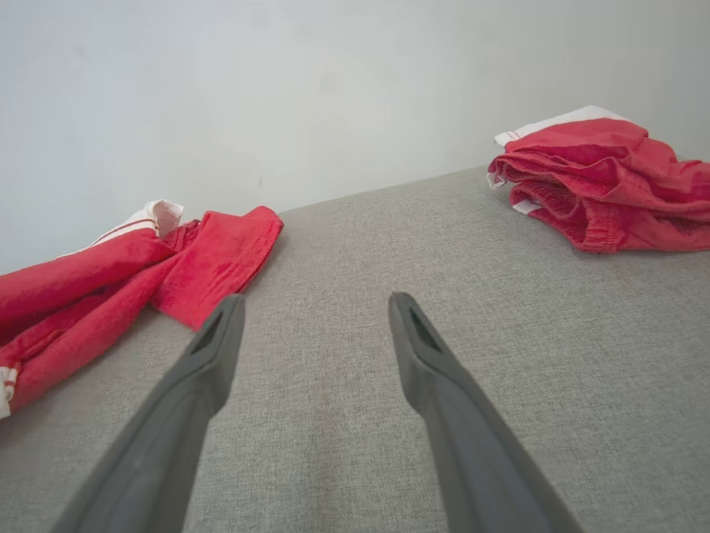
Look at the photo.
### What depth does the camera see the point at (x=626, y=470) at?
~5.6 in.

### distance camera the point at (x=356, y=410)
~7.1 in.

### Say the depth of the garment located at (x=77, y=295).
~10.0 in.

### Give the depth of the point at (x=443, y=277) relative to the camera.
~10.1 in.

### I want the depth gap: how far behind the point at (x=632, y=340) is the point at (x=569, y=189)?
~2.1 in.

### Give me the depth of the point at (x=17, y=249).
~24.6 in.

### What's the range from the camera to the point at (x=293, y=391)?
~7.8 in.

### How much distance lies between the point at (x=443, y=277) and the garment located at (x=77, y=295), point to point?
~10.6 in.

